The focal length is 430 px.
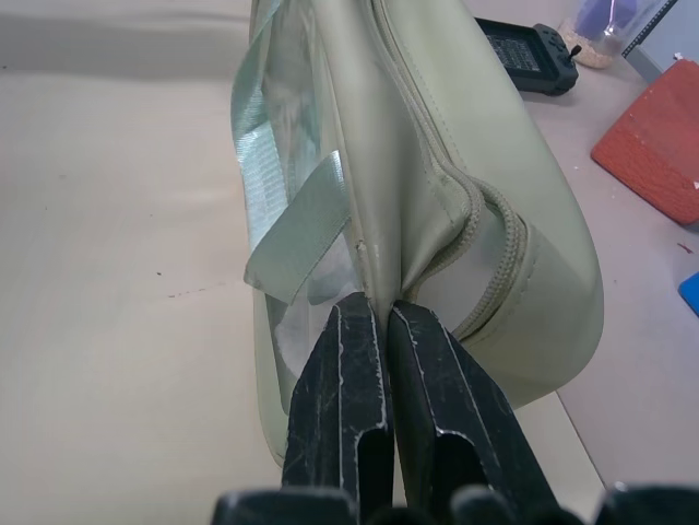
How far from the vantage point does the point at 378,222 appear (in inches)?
3.75

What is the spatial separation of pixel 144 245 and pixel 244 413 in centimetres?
11.4

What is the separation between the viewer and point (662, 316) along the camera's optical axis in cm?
33.5

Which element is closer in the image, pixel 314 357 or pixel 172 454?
pixel 314 357

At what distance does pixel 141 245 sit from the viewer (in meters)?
0.251

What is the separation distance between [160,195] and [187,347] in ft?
0.348

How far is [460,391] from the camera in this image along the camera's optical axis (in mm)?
65

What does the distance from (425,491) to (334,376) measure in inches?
0.82

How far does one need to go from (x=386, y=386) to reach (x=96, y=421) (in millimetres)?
185

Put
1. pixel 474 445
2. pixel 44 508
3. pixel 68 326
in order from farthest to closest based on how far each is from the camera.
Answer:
pixel 68 326
pixel 44 508
pixel 474 445

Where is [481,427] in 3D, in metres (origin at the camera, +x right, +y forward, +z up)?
(0.019, 0.061, -0.023)

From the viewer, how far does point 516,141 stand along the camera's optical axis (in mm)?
133

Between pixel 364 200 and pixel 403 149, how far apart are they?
0.020 m

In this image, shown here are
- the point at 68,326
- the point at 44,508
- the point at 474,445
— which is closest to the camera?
the point at 474,445

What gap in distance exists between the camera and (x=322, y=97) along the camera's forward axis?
0.383 ft

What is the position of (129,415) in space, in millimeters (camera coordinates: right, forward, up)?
(-101, 201, -72)

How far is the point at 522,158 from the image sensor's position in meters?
0.130

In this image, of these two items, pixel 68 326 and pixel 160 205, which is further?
pixel 160 205

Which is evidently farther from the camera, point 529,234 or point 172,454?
point 172,454

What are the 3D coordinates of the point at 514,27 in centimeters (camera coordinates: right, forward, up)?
(19.7, 49.5, 27.0)

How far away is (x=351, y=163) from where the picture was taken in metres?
0.101

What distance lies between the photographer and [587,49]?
21.72 inches

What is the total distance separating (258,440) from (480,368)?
0.555 ft
